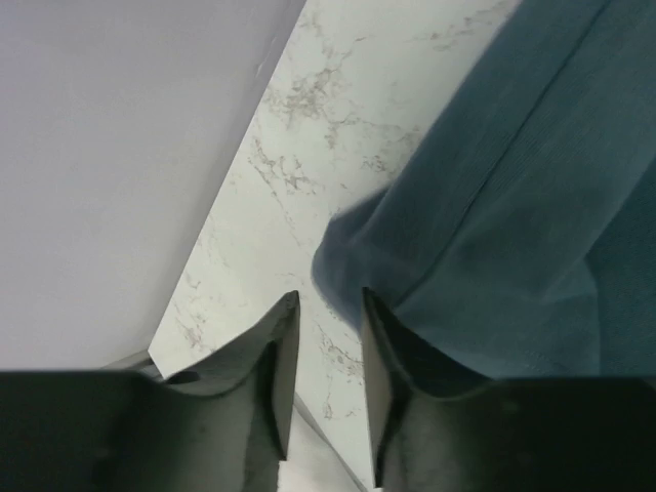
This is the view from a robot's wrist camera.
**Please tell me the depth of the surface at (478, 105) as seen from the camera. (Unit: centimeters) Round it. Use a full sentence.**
Relative to the camera, the surface at (478, 105) sits at a depth of 13 cm.

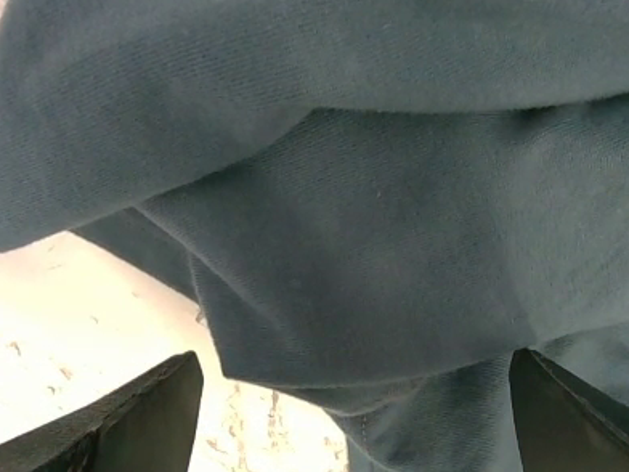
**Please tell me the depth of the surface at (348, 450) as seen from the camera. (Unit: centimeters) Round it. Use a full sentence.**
Relative to the camera, the surface at (348, 450) sits at a depth of 20 cm.

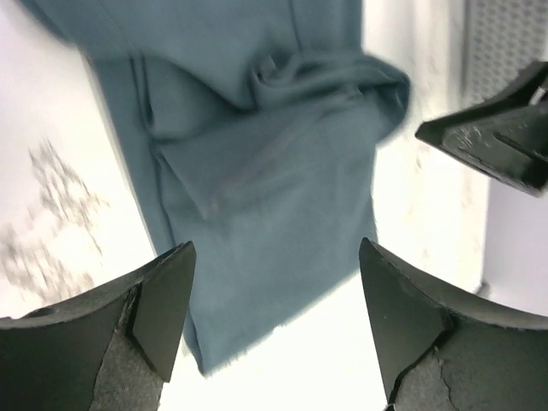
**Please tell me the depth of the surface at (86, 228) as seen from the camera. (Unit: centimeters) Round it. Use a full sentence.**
Relative to the camera, the surface at (86, 228) sits at a depth of 19 cm.

